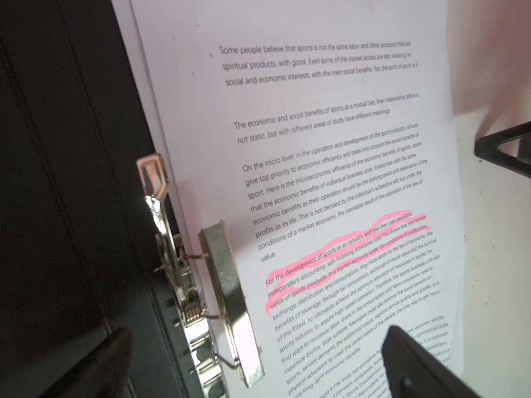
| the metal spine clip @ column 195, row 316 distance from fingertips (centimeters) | 3.8 |
